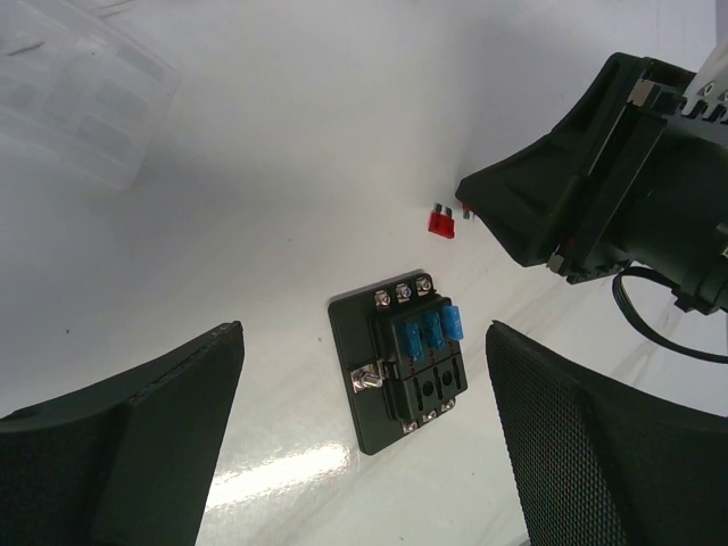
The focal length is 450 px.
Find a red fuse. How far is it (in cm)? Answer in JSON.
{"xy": [440, 221], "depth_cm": 27.3}
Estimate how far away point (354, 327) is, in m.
0.234
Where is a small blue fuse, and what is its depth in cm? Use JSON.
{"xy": [451, 313], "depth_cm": 24.3}
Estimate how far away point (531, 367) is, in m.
0.111
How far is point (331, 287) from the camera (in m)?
0.232
